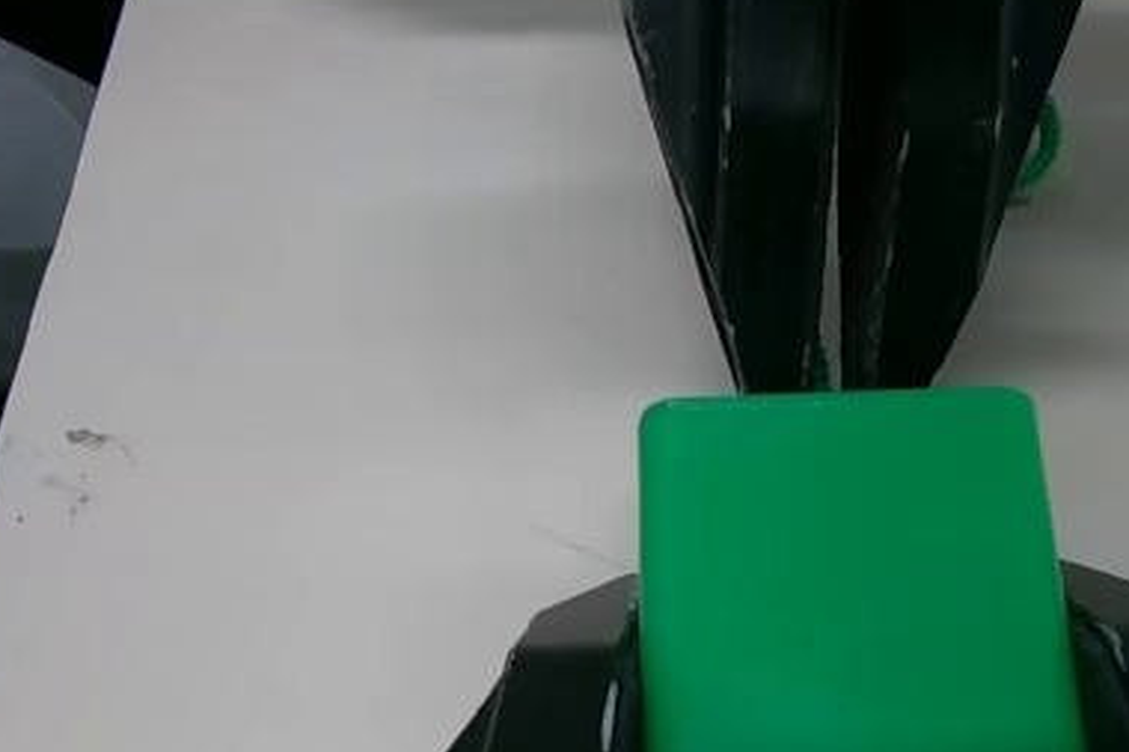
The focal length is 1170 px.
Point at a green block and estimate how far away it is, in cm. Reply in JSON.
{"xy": [854, 631], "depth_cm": 7.5}
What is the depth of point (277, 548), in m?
0.107
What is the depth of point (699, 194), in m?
0.088
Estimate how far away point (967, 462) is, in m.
0.080
